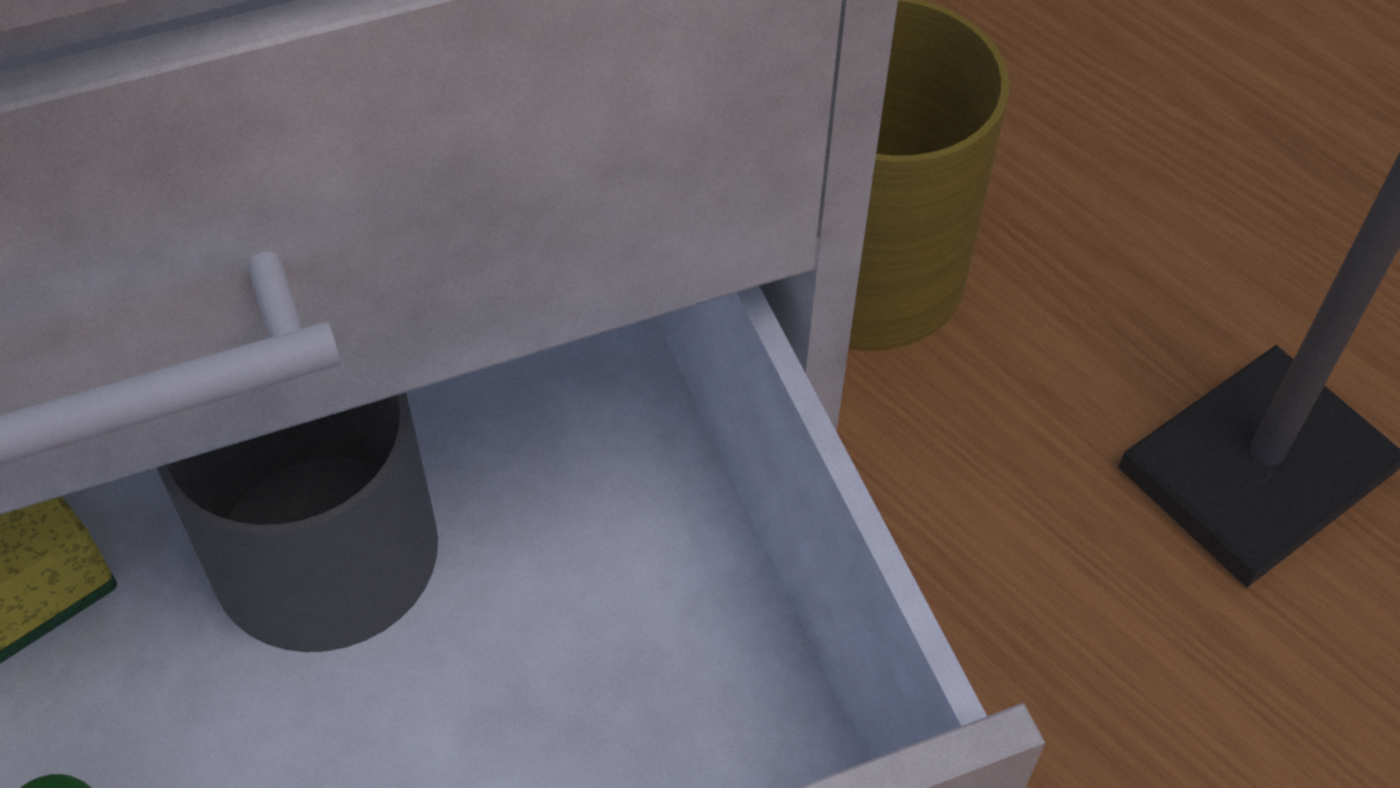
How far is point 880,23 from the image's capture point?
43.9 centimetres

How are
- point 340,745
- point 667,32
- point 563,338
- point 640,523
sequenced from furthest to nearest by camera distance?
point 640,523, point 340,745, point 563,338, point 667,32

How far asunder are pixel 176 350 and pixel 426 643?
0.657 ft

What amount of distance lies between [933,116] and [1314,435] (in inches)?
7.77

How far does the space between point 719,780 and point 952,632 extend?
0.362ft

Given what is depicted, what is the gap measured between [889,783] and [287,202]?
0.21 m

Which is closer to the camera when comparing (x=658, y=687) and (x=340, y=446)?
(x=658, y=687)

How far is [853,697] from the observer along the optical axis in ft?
1.83

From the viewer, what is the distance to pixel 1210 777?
583 mm

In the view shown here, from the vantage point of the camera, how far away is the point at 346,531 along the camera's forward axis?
533mm

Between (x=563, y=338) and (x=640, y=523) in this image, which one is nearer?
(x=563, y=338)

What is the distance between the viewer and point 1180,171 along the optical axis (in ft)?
2.46

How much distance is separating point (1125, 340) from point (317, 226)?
1.304 ft

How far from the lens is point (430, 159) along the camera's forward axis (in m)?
0.40

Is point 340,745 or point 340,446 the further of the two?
point 340,446

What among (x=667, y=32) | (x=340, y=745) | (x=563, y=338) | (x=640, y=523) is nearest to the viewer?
(x=667, y=32)

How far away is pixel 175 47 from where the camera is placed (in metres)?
0.35

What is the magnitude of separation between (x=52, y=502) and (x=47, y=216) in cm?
23.5

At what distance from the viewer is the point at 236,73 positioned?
1.174ft

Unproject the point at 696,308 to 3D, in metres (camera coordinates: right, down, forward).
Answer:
(-0.001, -0.031, 0.604)

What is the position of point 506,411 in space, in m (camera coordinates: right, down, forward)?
(-0.075, 0.007, 0.647)

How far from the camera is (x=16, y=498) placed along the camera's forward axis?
1.443ft

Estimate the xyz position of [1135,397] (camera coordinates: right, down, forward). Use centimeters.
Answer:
(17.7, 0.1, 67.7)
